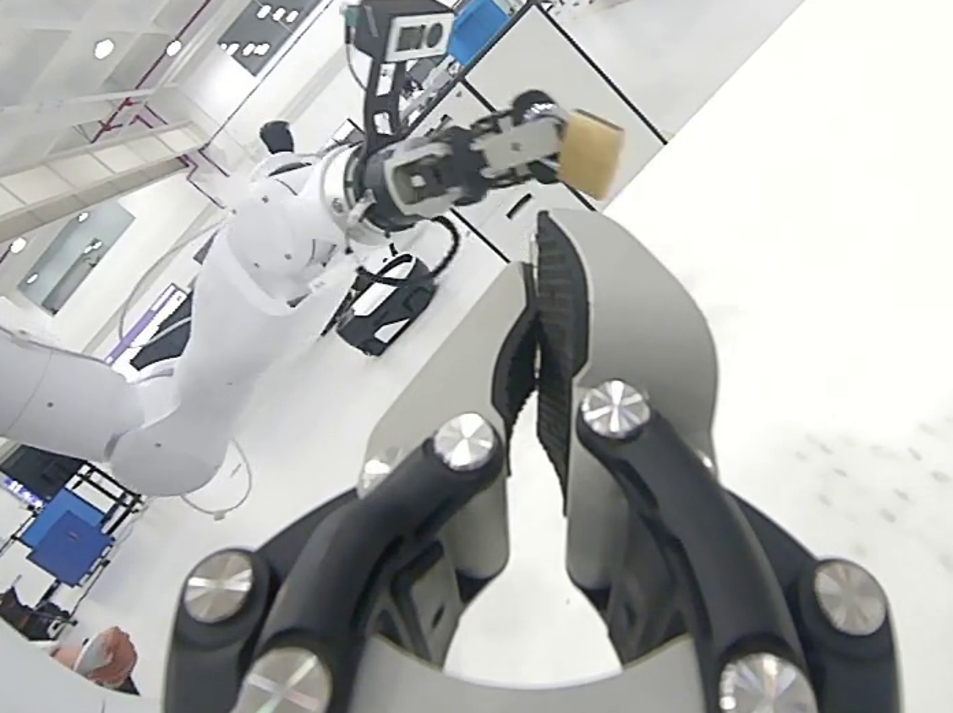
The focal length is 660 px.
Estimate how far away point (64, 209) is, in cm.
555.0
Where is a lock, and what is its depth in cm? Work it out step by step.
Pixel: (592, 155)
Opposite edges: (578, 193), (601, 119)
Apparent size = √((601 − 578)² + (193 − 119)²) = 77 px
Actual size ≈ 4.4 cm
Depth = focal length × actual size / apparent size = 660 × 4.4 / 77 = 37.7 cm
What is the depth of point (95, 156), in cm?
579.2
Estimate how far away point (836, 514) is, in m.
0.271
